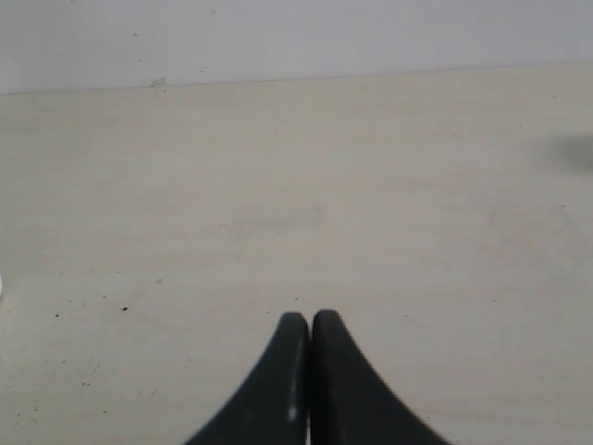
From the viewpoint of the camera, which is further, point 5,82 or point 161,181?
point 5,82

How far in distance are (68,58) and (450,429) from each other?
62.1 centimetres

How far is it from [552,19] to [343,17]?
0.779 ft

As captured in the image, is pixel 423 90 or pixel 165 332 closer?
pixel 165 332

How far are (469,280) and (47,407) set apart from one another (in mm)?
271

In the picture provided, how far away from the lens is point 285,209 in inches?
17.48

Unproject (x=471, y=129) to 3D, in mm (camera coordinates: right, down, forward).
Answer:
(174, -93, 523)

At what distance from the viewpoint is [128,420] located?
29.7 centimetres

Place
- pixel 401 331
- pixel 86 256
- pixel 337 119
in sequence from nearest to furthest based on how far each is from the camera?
pixel 401 331 < pixel 86 256 < pixel 337 119

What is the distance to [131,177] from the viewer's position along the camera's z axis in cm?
50.7

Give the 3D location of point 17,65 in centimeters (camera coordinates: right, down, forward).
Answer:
(-35.1, -19.9, 68.0)

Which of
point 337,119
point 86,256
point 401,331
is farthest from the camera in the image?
point 337,119

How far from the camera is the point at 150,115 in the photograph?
616 millimetres

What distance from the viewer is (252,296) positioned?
1.195 feet

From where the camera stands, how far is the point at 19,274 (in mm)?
407

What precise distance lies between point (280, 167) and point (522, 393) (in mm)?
290

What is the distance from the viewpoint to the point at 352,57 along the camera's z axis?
0.640 meters

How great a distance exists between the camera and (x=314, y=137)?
540 millimetres

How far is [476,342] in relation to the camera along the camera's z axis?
31.7cm

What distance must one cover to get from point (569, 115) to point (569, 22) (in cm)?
14.1

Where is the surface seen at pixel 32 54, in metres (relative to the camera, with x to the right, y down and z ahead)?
(-0.327, -0.209, 0.670)

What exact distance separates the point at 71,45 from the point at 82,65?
25 mm
